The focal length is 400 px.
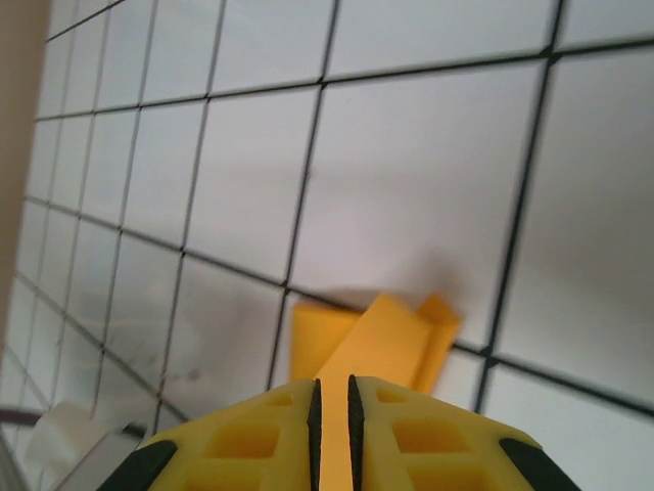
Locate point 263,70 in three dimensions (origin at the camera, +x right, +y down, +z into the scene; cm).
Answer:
(-3.5, -10.0, 22.3)

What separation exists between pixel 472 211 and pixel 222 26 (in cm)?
20.6

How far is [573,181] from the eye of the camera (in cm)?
12.2

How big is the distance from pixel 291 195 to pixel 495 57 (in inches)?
4.16

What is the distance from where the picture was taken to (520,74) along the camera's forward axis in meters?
0.134

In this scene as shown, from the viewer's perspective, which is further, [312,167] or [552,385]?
[312,167]

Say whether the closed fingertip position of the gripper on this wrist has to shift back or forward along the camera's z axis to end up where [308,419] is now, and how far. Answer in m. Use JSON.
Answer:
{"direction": "back", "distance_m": 0.019}

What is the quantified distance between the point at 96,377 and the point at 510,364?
0.336 m

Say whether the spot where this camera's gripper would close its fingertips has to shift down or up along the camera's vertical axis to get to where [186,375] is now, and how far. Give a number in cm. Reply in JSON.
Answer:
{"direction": "down", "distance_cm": 4.4}

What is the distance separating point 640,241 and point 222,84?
0.227 meters

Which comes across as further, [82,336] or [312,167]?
[82,336]

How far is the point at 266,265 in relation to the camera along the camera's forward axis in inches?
8.25

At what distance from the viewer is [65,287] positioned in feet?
1.323

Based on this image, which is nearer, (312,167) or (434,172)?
(434,172)

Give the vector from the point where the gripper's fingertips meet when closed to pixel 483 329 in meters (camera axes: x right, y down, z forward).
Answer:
(0.051, -0.007, 0.043)

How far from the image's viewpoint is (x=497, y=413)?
13.1cm

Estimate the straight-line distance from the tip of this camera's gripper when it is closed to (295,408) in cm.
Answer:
2.1

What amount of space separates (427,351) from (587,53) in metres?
0.107

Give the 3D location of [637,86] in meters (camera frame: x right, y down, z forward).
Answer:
(0.088, -0.046, 0.113)

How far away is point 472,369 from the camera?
0.451 ft

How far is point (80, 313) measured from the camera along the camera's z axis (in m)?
0.372

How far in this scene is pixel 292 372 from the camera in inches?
7.50

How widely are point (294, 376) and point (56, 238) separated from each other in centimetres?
37.6

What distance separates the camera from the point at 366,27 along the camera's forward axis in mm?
178

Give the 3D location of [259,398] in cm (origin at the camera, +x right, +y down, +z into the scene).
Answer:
(-1.3, 2.9, 7.9)

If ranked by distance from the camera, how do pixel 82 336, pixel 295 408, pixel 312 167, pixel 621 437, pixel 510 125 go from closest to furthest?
1. pixel 295 408
2. pixel 621 437
3. pixel 510 125
4. pixel 312 167
5. pixel 82 336

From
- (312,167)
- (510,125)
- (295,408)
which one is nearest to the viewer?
(295,408)
